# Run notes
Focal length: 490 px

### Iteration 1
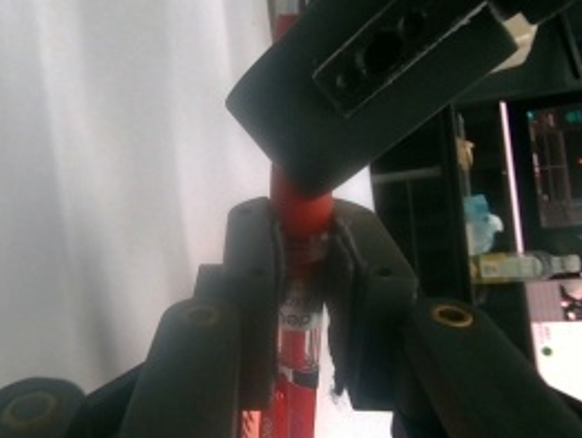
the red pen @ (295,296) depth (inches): 4
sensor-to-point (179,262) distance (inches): 5

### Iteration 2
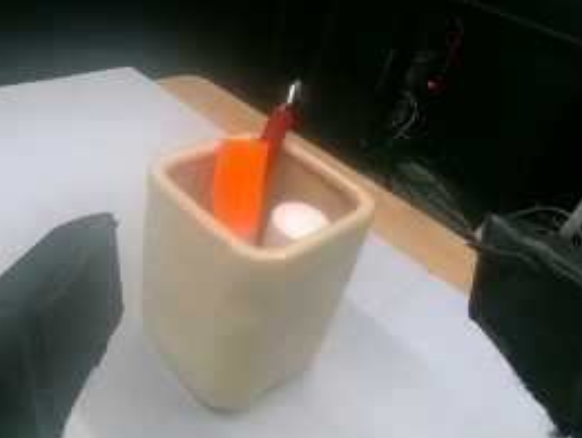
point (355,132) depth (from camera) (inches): 67
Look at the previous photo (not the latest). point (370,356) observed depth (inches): 3
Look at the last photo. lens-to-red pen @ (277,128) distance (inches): 9
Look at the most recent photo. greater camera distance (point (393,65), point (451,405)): point (393,65)
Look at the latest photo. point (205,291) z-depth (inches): 8
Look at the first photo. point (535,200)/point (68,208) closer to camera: point (68,208)
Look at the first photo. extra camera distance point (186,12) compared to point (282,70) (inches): 3
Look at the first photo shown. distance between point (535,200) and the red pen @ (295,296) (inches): 67
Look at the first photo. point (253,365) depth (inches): 3
